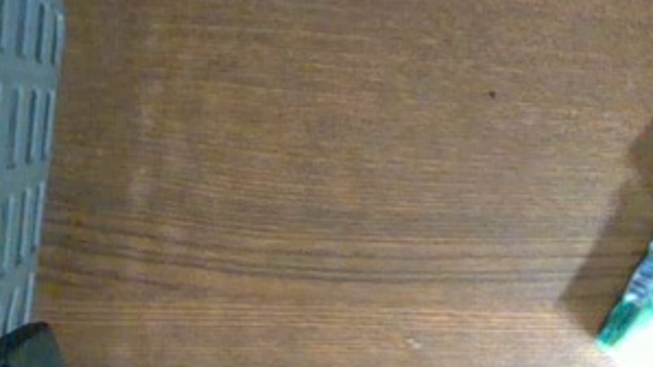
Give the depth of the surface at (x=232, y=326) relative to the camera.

Roughly 0.354 meters.

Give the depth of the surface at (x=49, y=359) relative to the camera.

Roughly 0.103 meters.

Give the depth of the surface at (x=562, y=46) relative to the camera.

Roughly 0.345 meters.

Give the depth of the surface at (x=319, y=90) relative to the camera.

Roughly 0.345 meters.

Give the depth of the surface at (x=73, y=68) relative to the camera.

Roughly 0.343 meters.

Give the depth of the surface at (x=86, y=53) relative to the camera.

Roughly 0.342 meters.

